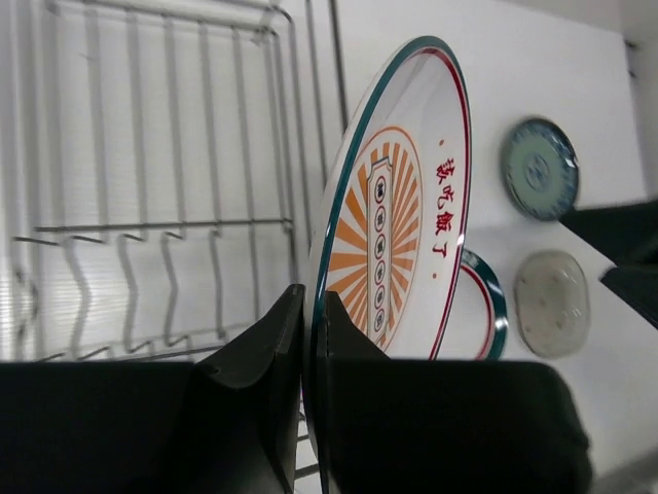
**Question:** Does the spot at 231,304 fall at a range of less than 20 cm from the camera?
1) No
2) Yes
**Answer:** 1

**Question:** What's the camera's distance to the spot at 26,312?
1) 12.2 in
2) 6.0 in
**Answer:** 1

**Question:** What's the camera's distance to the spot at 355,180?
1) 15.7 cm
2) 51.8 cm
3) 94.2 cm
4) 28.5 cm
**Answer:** 1

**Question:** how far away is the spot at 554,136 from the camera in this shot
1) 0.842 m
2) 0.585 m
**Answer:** 2

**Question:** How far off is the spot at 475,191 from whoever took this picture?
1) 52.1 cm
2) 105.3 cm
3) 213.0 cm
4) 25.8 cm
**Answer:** 1

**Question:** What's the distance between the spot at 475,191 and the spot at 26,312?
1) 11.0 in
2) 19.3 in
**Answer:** 2

